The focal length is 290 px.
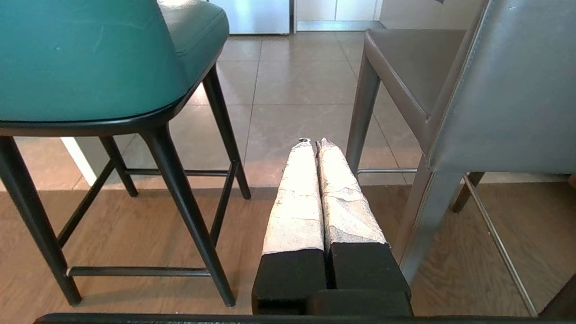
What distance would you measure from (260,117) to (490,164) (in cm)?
115.8

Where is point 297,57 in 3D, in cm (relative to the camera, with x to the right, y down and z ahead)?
(5.5, -74.0, 195.2)

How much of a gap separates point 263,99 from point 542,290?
1.297 m

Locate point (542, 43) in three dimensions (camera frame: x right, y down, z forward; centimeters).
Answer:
(20.4, -10.0, 23.2)

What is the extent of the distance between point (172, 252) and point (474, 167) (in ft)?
2.622

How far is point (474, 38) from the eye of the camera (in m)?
0.245

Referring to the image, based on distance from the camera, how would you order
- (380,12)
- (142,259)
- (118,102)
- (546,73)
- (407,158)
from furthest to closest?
(380,12), (407,158), (142,259), (118,102), (546,73)

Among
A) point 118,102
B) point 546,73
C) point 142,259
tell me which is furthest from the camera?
point 142,259

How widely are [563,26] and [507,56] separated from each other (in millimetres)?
38

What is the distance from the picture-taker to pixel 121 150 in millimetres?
1186

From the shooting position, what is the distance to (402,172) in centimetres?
110.1

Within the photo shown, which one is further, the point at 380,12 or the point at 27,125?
the point at 380,12

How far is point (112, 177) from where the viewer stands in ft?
3.540

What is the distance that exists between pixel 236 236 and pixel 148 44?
663 millimetres

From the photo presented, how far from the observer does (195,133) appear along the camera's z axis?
128.2cm

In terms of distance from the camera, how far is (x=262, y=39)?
2.221m

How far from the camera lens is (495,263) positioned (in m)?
0.817

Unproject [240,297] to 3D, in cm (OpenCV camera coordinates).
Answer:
(-12.7, 33.6, 75.1)

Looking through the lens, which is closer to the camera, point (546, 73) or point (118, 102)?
point (546, 73)

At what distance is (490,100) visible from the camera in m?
0.267

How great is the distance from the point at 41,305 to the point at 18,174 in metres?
0.441

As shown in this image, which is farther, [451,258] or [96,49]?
[451,258]

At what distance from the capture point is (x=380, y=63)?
49.3 cm
